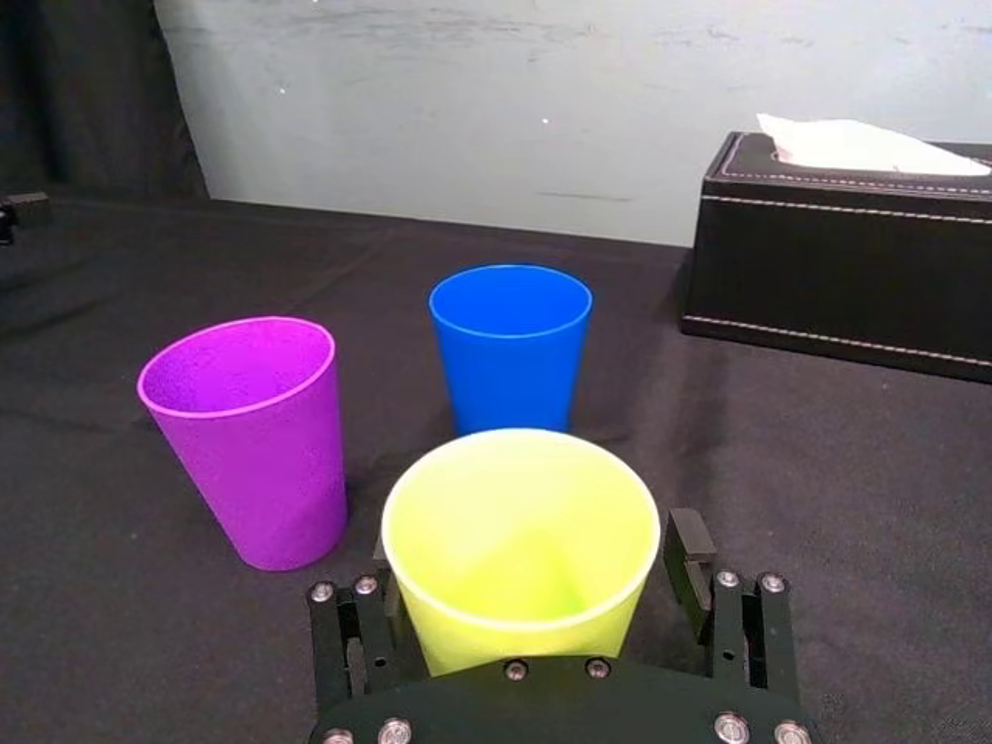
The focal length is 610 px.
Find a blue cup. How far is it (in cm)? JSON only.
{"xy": [512, 321], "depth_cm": 27.6}
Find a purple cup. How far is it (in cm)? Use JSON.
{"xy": [267, 450], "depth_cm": 19.1}
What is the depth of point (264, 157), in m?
0.938
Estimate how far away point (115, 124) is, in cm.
80.2
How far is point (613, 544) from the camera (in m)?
0.167
